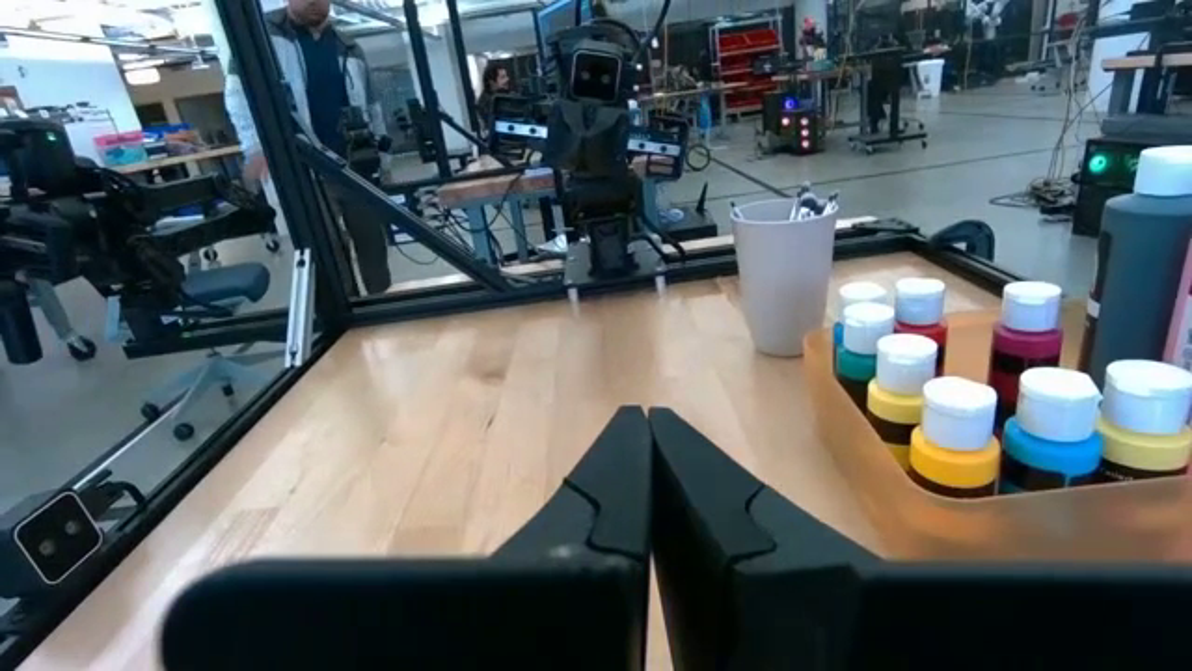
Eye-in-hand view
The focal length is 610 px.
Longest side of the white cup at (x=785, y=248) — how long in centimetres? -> 13.8 centimetres
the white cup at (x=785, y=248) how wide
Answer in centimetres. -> 7.2 centimetres
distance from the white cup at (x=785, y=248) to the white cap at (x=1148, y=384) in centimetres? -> 26.6 centimetres
